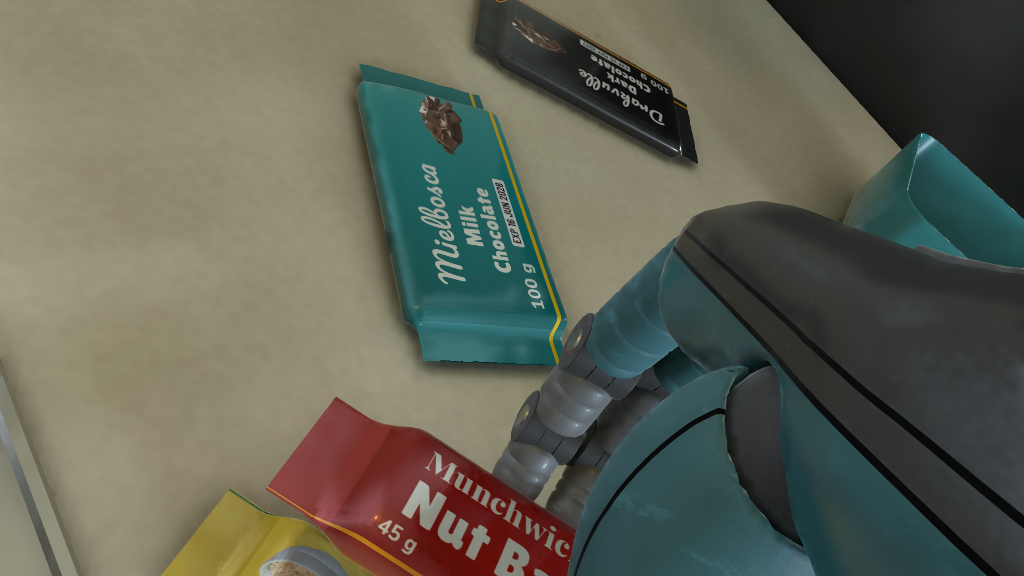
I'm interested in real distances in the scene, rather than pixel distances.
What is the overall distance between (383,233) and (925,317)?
0.256 metres

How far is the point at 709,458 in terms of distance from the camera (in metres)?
0.086

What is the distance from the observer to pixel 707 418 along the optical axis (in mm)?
88

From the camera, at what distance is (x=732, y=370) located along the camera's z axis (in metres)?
0.095

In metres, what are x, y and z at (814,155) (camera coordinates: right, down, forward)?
(0.252, -0.110, 0.611)

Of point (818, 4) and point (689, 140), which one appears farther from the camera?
point (818, 4)

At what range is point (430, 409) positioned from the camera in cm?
26.7

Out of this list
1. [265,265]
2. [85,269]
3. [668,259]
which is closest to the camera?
[668,259]

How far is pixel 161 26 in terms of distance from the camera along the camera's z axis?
0.310 m

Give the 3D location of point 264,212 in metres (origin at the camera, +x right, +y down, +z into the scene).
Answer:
(-0.095, -0.029, 0.281)

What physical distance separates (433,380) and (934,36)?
69.7cm

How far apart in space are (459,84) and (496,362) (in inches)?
7.10

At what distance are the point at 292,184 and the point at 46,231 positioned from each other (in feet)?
0.296

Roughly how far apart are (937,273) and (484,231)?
24.9 centimetres

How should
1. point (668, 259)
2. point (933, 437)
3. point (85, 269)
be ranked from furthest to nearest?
point (85, 269), point (668, 259), point (933, 437)

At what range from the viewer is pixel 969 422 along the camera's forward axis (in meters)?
0.060

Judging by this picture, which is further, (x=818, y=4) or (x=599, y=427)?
(x=818, y=4)

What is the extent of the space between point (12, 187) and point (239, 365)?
0.300 feet

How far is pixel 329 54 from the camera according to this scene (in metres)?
0.358

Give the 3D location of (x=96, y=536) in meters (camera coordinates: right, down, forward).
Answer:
(-0.108, 0.065, 0.191)

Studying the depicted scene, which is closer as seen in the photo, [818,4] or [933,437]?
[933,437]

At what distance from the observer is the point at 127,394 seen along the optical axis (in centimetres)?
21.6

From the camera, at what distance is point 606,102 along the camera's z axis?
450 mm
